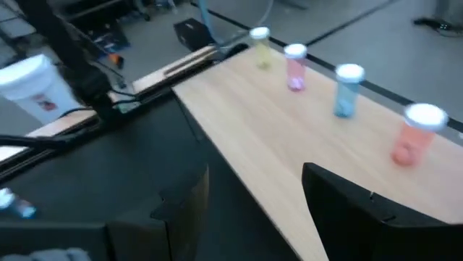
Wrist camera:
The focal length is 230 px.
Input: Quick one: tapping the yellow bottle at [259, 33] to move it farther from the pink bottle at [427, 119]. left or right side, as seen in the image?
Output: Right.
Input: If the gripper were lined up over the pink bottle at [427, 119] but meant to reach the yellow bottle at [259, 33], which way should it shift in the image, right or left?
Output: Left.
